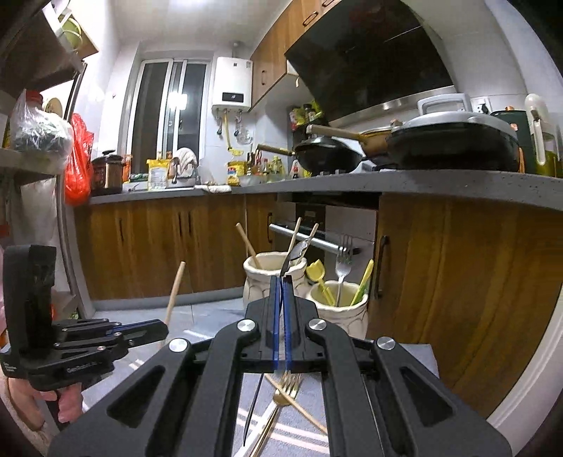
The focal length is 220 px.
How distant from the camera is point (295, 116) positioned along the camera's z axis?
147.8cm

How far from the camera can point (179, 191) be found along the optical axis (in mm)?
1197

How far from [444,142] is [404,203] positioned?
164 mm

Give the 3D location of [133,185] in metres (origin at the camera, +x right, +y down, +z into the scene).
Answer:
(-1.212, -0.379, 1.481)

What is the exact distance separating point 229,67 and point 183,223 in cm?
146.8

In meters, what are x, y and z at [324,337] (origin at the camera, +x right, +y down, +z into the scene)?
(0.016, 0.039, 0.071)

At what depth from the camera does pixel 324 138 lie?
0.963 meters

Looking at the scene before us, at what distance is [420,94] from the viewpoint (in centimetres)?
67.2

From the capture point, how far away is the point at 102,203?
1.001m

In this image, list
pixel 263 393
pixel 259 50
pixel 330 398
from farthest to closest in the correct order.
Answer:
pixel 259 50 → pixel 263 393 → pixel 330 398

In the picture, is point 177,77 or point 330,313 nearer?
point 330,313

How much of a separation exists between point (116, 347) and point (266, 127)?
1856 millimetres

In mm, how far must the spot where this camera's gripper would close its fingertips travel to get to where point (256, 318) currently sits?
44

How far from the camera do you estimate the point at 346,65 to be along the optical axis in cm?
85.6

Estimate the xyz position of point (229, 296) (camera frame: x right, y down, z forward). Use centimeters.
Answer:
(-35.6, 47.3, 147.8)

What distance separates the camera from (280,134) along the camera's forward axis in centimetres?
174.7

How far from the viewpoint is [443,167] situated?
0.928ft

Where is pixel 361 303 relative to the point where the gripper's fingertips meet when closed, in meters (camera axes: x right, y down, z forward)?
(0.095, 0.048, 0.101)

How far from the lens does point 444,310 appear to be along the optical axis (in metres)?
0.301

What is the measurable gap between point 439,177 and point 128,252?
1.500m

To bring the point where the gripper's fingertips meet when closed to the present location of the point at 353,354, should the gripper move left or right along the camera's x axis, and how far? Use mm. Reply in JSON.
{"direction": "right", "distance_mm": 24}

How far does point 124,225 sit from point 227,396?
140.9 cm

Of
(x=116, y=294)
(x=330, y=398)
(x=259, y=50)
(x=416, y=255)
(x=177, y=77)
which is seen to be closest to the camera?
(x=330, y=398)

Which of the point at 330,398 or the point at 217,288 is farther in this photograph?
the point at 217,288

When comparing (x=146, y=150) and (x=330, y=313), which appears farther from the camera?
(x=146, y=150)

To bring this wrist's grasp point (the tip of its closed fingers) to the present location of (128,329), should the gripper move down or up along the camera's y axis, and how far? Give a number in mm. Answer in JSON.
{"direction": "down", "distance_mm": 49}

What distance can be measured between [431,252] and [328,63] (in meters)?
1.135
